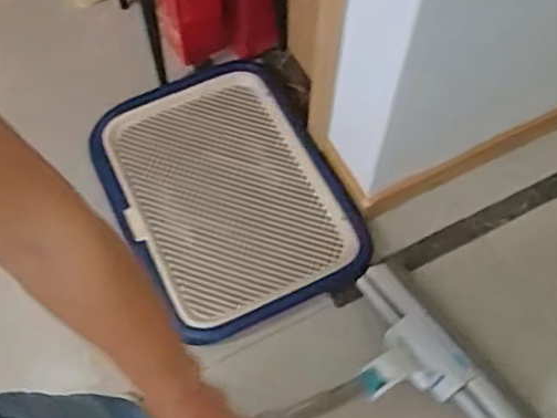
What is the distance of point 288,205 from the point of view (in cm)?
135.9

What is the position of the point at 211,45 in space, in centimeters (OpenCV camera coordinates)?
(-15.4, -37.6, 150.1)

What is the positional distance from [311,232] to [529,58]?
1.695 ft

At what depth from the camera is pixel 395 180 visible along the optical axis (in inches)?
51.57

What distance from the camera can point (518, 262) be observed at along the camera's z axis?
1.367m

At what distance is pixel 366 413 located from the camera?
138.0 centimetres

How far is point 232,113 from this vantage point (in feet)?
4.787

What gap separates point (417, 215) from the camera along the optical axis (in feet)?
4.378

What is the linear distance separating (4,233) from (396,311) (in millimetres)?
949

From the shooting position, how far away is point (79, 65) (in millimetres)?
1862

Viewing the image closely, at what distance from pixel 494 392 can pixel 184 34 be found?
0.986m

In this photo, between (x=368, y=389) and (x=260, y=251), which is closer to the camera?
(x=368, y=389)

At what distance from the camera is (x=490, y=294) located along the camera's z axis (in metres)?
1.367

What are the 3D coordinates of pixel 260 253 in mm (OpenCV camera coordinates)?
(-37, 90, 1310)

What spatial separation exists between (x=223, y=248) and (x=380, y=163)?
35.8cm

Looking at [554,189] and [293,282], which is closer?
[293,282]

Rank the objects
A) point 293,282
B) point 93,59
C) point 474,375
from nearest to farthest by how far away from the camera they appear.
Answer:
1. point 474,375
2. point 293,282
3. point 93,59

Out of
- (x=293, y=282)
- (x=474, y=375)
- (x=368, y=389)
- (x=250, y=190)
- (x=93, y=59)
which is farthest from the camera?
(x=93, y=59)

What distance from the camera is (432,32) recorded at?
1044mm

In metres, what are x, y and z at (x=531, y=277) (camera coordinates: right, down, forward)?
(0.517, 0.139, 1.357)

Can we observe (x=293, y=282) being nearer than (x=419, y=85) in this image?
No

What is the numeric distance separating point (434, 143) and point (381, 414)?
1.921 ft

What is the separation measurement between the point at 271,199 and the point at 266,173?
6.1cm
